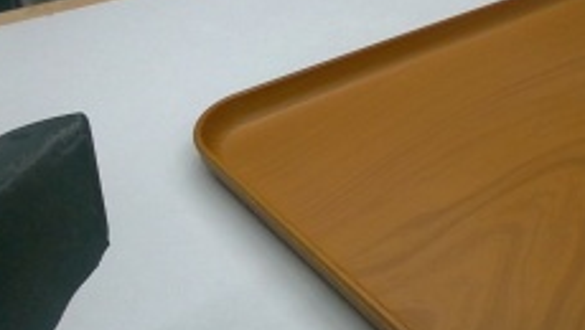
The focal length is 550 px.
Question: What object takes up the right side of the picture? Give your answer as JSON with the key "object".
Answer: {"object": "tray"}

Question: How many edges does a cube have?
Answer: A cube has 12 edges.

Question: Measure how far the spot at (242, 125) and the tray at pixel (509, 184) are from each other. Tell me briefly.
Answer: The distance is about 11.6 centimetres.

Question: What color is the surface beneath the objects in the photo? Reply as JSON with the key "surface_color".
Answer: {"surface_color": "white"}

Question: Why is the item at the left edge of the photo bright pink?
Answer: It isn't pink; it's dark green-grey.

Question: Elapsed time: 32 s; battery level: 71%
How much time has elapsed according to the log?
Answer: The elapsed time is 32 s.

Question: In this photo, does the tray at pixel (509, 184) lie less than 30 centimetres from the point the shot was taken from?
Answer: yes

